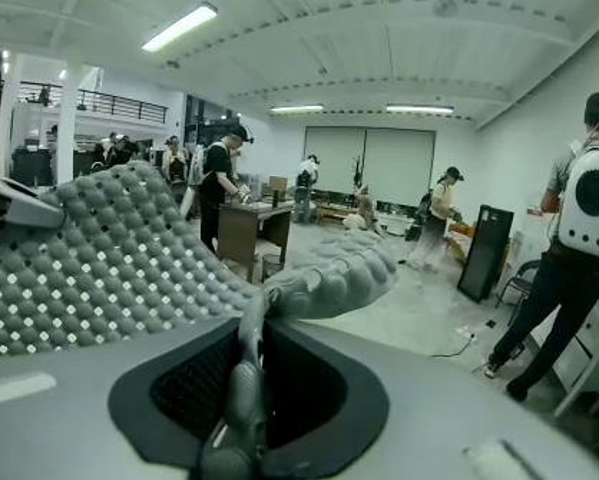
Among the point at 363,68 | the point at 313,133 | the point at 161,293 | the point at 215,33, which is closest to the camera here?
the point at 161,293

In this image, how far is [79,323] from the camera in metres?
0.176

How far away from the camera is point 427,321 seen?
1.861 m

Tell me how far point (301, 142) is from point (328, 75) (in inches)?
72.14

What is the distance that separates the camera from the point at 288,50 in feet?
7.461

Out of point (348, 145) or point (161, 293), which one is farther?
point (348, 145)

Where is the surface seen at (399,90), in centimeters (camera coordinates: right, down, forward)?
(167.6, -227.0, 290.9)

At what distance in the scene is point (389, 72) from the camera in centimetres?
264.5

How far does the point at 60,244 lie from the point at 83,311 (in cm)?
9.1

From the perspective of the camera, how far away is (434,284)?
2.612 m

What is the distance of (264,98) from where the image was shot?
12.753 feet

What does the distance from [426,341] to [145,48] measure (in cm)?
397.9

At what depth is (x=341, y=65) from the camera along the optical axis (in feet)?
8.551

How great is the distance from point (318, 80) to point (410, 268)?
3.355m

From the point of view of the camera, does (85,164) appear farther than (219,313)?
Yes

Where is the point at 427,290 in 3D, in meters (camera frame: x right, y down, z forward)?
(1.502, 0.599, 2.447)

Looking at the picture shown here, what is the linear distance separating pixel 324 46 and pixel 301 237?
2.897m

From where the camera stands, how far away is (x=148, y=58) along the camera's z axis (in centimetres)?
204.0

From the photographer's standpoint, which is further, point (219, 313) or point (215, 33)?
point (215, 33)

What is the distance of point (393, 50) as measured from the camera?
6.783 feet

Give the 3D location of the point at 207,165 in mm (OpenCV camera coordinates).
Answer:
(-869, -708, 1851)

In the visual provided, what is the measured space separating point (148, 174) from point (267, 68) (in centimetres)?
361.2

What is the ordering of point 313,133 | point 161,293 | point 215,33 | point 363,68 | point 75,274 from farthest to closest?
point 313,133, point 363,68, point 215,33, point 161,293, point 75,274
